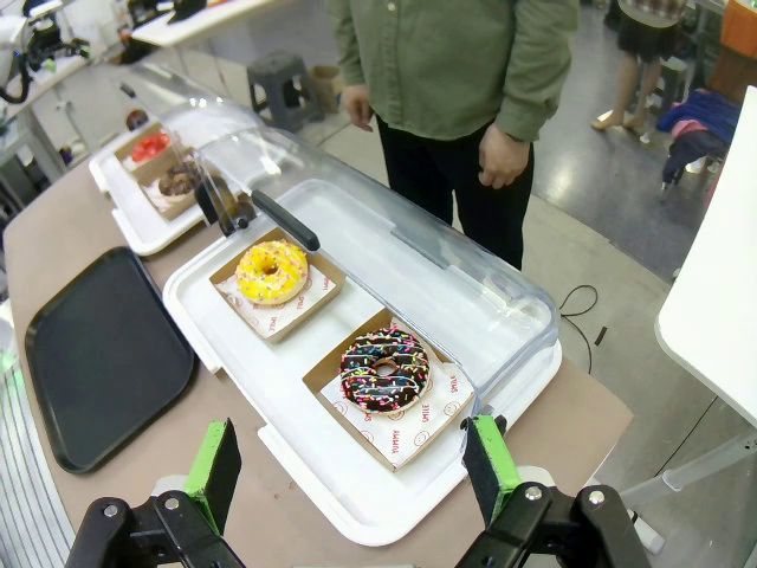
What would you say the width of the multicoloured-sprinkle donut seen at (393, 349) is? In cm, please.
8.8 centimeters
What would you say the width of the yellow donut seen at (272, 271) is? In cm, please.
8.9 centimeters
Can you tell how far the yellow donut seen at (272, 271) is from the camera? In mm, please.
533 millimeters
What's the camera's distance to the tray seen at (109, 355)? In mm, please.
520 millimeters
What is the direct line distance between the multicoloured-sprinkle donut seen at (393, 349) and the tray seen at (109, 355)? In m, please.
0.408 meters
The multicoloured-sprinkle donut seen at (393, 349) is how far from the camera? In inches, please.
17.0 inches
